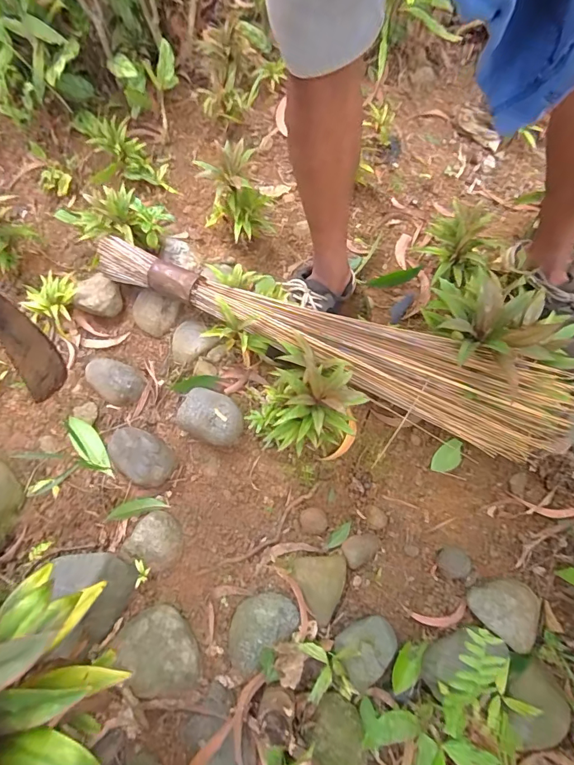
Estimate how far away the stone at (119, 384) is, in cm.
71.5
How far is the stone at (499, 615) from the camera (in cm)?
59.3
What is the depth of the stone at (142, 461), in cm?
66.9
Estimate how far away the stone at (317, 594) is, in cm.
59.9
